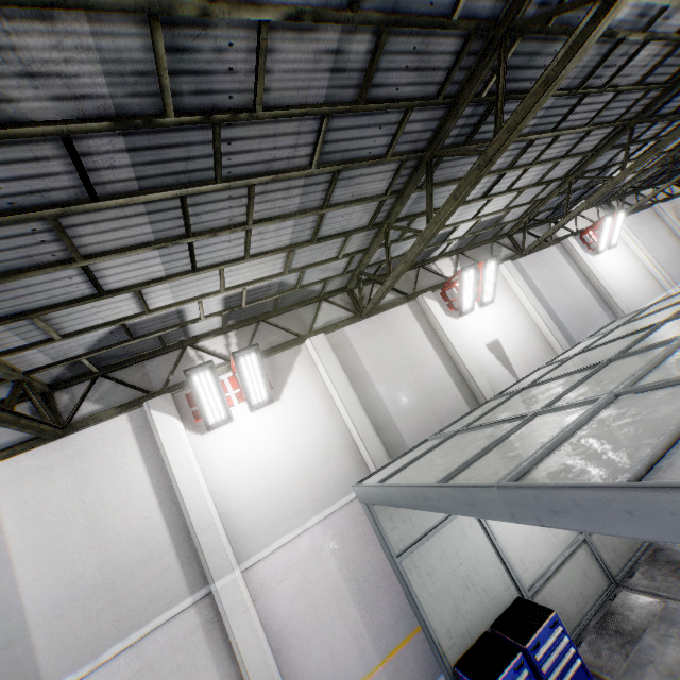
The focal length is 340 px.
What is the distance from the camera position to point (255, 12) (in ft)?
9.85

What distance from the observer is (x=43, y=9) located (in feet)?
7.85

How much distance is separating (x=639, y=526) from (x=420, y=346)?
826cm

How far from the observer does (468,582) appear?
618 cm

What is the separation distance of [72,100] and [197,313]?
478 cm

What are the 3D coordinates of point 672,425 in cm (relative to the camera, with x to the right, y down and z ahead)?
(235, 61, 241)

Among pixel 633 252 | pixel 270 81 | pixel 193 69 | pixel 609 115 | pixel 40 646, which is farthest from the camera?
pixel 633 252

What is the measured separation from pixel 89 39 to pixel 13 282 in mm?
3266

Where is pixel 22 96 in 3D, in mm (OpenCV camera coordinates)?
(-2627, -2020, 2816)

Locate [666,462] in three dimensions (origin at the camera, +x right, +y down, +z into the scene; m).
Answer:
(2.04, 0.76, 2.12)

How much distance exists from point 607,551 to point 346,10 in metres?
10.3

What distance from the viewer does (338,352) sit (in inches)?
368

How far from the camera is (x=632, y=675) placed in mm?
5277

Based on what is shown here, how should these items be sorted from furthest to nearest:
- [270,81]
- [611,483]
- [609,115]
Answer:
[609,115] > [270,81] > [611,483]

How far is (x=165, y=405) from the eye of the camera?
24.3ft

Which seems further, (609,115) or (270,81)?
(609,115)

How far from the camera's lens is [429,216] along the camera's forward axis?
6.57 meters

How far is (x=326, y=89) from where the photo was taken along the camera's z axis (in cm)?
409

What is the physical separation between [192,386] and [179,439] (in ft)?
3.99

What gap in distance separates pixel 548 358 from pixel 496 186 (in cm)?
608

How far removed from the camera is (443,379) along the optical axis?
9992 mm

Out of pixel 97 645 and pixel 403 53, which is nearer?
pixel 403 53
